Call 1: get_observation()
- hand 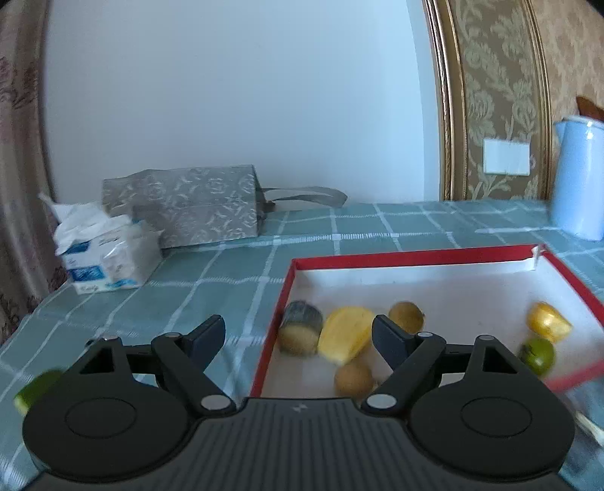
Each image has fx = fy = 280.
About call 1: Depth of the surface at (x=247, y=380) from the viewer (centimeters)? 20.2
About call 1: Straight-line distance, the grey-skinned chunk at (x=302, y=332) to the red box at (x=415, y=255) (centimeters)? 16.3
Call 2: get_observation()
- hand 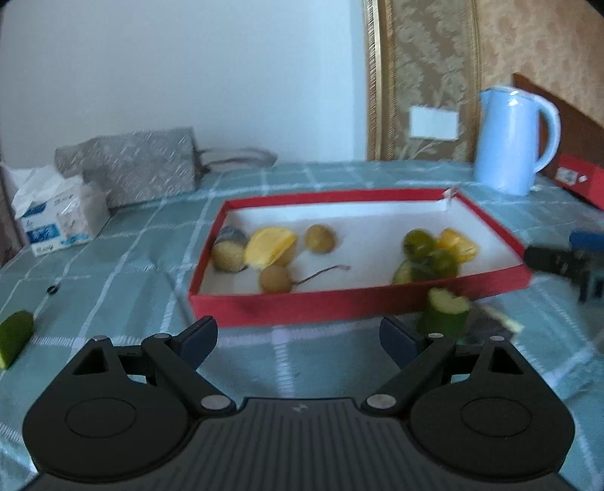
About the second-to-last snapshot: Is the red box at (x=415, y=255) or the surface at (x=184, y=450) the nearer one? surface at (x=184, y=450)
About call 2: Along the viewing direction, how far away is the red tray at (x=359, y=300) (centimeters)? 19.4
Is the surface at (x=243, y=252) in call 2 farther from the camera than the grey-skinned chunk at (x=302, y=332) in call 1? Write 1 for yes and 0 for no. 1
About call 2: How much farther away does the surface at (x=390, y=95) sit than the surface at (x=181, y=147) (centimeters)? 19.6
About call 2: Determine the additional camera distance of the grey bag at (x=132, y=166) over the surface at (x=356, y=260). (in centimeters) 14.6
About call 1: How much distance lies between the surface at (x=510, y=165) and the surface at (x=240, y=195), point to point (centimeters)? 69.0
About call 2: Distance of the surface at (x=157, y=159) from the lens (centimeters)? 43.4
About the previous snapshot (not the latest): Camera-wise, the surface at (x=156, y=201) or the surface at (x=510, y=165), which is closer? surface at (x=156, y=201)
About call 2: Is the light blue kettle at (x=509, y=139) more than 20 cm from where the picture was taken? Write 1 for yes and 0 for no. 1
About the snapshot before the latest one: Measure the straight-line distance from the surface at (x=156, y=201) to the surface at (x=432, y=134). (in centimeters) 63.1
